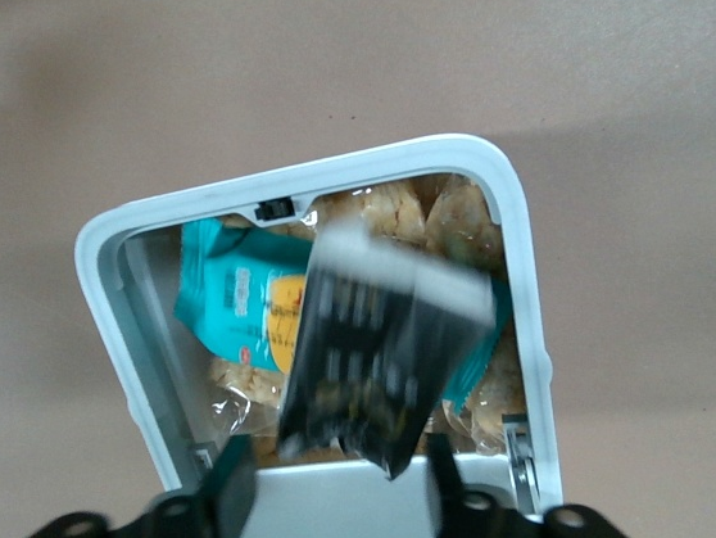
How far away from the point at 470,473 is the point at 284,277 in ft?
0.34

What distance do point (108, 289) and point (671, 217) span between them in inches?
10.18

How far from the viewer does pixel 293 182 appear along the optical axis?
6.13 inches

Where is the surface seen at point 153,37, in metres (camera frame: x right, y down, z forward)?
(-0.111, -0.125, 0.271)

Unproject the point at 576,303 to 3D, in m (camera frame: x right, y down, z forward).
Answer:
(0.119, 0.019, 0.266)

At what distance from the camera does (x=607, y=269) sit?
0.845 ft

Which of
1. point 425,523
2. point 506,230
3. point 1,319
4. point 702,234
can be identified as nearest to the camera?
point 506,230

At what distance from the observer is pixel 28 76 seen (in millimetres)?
292

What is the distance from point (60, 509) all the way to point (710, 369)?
464 millimetres

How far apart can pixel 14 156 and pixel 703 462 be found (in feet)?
1.47

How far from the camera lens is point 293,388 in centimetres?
16.8

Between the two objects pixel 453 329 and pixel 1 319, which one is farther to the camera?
pixel 1 319

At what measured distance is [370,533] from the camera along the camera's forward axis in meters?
0.19

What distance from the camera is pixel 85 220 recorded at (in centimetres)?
31.2

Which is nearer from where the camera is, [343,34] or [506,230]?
[506,230]

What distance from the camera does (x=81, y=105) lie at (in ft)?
0.95

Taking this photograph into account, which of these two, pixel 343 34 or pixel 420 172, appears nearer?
pixel 420 172

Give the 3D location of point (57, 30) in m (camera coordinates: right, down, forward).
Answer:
(-0.168, -0.133, 0.281)

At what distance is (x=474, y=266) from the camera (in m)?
0.17

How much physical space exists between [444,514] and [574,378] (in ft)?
0.65

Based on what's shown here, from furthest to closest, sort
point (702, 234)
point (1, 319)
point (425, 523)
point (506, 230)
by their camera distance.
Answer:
point (1, 319) → point (702, 234) → point (425, 523) → point (506, 230)

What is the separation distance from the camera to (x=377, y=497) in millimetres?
196

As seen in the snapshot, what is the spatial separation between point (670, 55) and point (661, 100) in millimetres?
20
